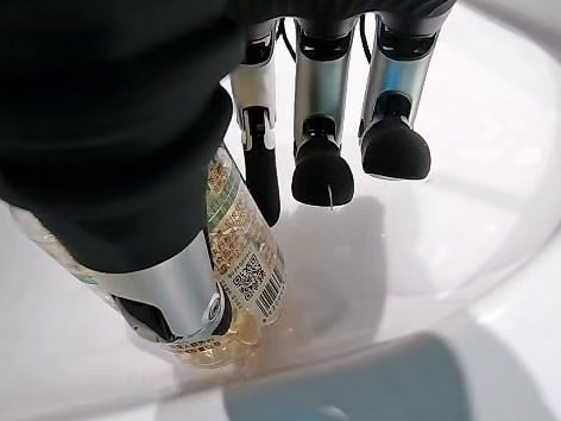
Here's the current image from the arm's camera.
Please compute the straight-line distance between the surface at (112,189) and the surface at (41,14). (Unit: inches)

Approx. 0.8 inches.

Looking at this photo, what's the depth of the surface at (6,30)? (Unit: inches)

Approx. 1.5 inches.

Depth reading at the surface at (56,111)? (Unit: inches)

Approx. 1.6 inches.

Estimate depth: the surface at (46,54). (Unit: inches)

Approx. 1.5 inches.

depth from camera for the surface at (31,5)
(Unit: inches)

Approx. 1.4 inches.

